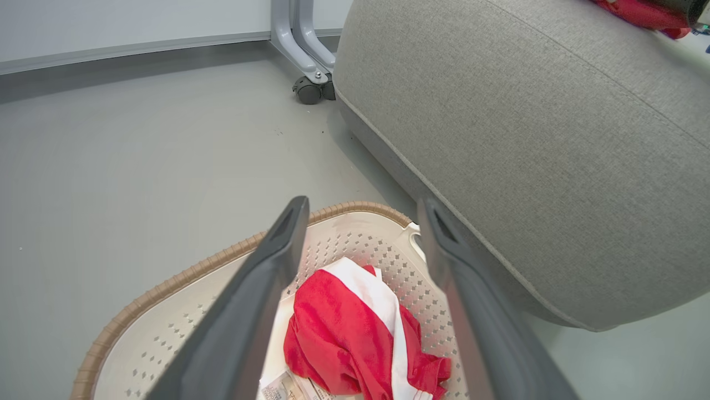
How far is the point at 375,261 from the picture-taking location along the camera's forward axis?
13.38 inches

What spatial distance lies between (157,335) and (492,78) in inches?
15.47

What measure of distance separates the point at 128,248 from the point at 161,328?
0.695 ft

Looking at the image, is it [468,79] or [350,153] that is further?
[350,153]

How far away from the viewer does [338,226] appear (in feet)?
1.012

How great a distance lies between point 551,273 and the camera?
0.980 ft

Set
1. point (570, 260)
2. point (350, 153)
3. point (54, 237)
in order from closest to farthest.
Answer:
1. point (570, 260)
2. point (54, 237)
3. point (350, 153)

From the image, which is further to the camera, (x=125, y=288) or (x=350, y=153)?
(x=350, y=153)

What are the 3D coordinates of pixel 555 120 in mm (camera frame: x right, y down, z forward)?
(193, -67, 254)

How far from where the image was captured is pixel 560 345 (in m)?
0.416

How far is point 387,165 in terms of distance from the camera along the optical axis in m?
0.479

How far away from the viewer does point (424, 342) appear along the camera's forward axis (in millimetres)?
324

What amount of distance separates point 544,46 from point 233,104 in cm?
55.1

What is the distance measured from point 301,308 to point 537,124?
0.314 meters

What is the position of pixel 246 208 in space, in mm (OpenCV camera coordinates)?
(-174, 29, 437)

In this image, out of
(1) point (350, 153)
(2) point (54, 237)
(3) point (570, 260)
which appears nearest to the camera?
(3) point (570, 260)

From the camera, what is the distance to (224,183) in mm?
456

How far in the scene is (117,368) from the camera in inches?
6.98

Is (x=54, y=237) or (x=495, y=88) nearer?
(x=495, y=88)

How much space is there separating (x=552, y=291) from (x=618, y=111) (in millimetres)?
202

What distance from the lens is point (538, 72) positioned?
25.9cm

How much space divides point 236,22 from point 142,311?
62.0 cm

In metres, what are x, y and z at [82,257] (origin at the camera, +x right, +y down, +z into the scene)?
(-0.356, 0.088, 0.337)
